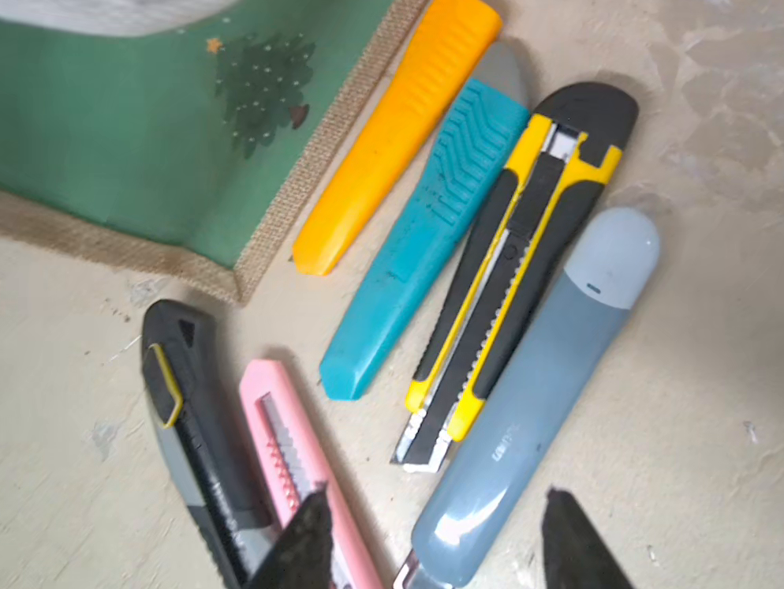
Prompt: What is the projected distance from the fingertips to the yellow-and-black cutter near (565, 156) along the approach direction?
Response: Approximately 0.138 m.

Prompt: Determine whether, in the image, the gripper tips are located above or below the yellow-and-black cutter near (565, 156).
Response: In the image, the gripper tips are below the yellow-and-black cutter near (565, 156).

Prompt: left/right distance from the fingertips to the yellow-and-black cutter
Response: Something like 0.049 m right.

